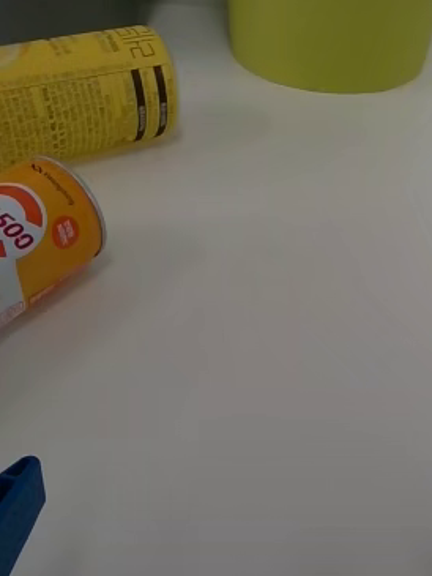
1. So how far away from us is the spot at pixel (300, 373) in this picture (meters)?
About 0.250 m from the camera.
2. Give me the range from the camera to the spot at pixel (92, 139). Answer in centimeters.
35.1 cm.
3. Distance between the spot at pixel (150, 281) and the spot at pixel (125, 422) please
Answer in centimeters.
roughly 7.9 cm
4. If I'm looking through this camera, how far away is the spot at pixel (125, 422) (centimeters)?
Its depth is about 23.3 cm.
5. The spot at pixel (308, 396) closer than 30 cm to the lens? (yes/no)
yes
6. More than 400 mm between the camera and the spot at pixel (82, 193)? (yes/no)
no
